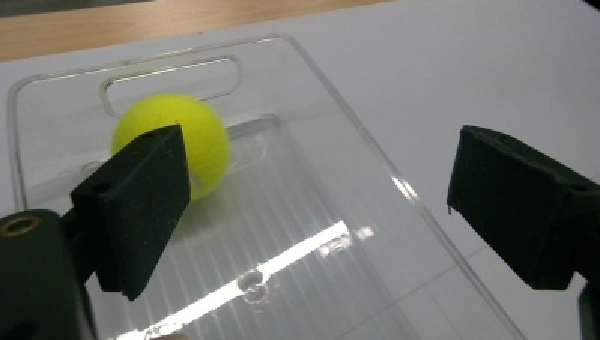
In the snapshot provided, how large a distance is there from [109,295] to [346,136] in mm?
159

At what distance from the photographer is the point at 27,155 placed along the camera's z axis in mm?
206

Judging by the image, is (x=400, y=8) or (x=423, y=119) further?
(x=400, y=8)

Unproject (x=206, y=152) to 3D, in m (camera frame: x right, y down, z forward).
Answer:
(-0.052, -0.010, 0.181)

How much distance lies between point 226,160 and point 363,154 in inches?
3.18

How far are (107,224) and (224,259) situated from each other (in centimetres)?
13.6

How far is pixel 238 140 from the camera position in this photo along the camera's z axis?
0.248 m

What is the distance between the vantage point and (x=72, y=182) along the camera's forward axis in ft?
0.696

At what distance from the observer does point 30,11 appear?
132.2 cm

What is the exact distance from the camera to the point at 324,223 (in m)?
0.222

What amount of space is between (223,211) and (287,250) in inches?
1.93

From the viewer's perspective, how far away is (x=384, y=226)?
0.204 meters

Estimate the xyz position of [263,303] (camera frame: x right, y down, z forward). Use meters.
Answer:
(-0.021, 0.076, 0.185)

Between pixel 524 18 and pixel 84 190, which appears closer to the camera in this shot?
pixel 84 190

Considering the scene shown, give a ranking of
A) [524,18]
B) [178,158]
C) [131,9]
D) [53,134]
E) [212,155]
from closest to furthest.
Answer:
[178,158], [212,155], [53,134], [131,9], [524,18]

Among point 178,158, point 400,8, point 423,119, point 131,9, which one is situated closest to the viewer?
point 178,158

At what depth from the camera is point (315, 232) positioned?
0.217m

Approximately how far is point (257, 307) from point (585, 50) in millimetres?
544

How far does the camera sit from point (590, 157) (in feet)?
1.035

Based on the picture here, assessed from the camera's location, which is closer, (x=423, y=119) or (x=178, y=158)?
(x=178, y=158)

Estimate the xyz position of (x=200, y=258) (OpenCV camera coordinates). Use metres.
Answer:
(-0.059, 0.052, 0.193)

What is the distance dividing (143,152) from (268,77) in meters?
0.189

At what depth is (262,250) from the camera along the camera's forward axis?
20.3 cm
